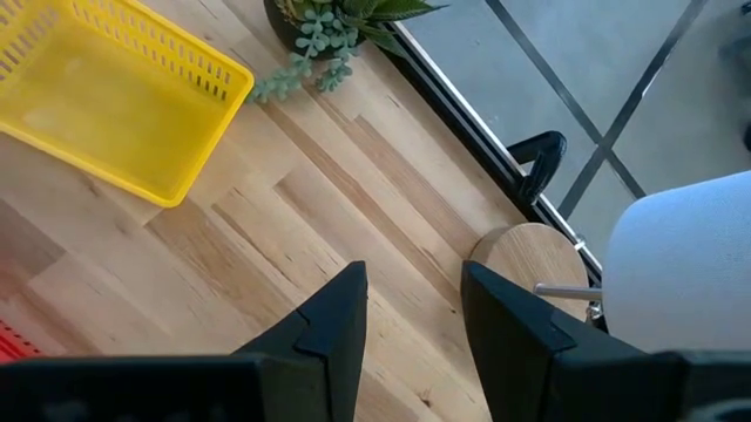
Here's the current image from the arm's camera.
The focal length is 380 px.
> Determine the left-right offset of the yellow basket @ (123, 94) from the fingertips. [inches]
Left: 8.3 inches
> How distant is the red basket @ (17, 347) from the gripper fingertips? [inches]
11.2 inches
> How far does the TCP still need to travel forward to reach the level of the potted plant @ (322, 27)? [inches]
9.4 inches
> If I wanted my jaws lined up with the potted plant @ (322, 27), how far would I slide sideways? [inches]
Left: 2.2 inches
> Is the yellow basket @ (123, 94) beyond where the jaws end up after a 4.1 inches advance along their pointing direction?
Yes
> Do the fingers need to come up or go down in the wrist cam's view to aim at the yellow basket @ (123, 94)?
Up
